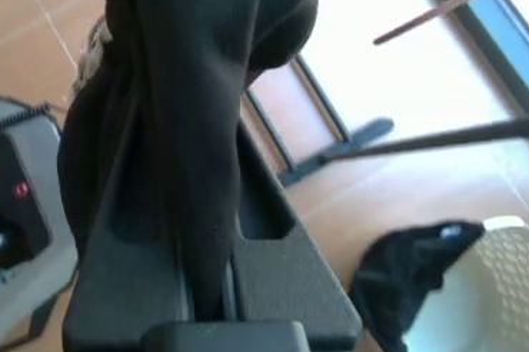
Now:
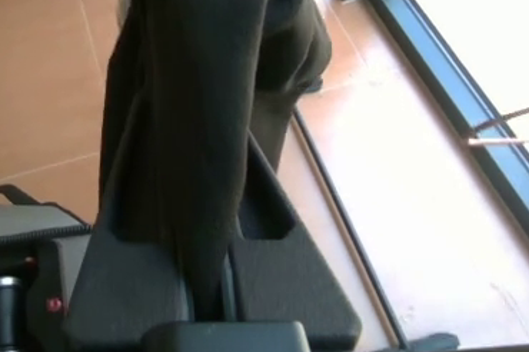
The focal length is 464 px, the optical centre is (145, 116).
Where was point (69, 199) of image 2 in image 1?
[7, 86]
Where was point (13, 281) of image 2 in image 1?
out of view
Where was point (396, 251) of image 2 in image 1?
[335, 58]
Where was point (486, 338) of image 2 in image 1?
[418, 118]
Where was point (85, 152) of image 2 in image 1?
[12, 29]
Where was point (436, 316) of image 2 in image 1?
[374, 110]
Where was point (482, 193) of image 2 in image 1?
out of view
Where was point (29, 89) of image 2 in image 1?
out of view
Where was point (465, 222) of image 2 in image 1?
[398, 15]
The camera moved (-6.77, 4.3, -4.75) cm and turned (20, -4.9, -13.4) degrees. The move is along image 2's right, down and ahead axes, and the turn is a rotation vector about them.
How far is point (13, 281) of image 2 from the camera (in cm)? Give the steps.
Same point in image 1: out of view, so can't triangulate
Estimated depth ~ 105.0 cm
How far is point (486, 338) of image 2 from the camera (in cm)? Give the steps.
Same point in image 1: (418, 118)
Lens distortion: too large to triangulate
Estimated depth ~ 103.3 cm
